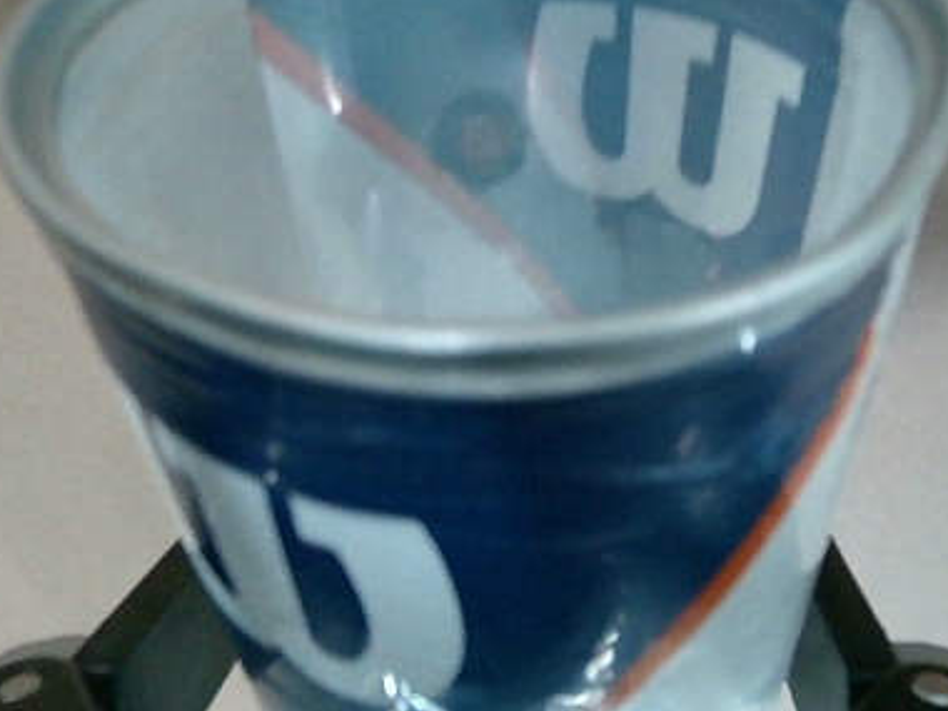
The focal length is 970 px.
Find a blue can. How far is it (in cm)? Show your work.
Location: (475, 183)
Edge pixels: (93, 325), (881, 325)
Size in pixels = 881 - 93 = 788 px
Real size ≈ 11.2 cm
Depth = focal length × real size / size in pixels = 970 × 11.2 / 788 = 13.8 cm
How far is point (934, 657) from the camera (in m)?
0.12
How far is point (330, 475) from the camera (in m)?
0.10
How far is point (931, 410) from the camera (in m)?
0.17
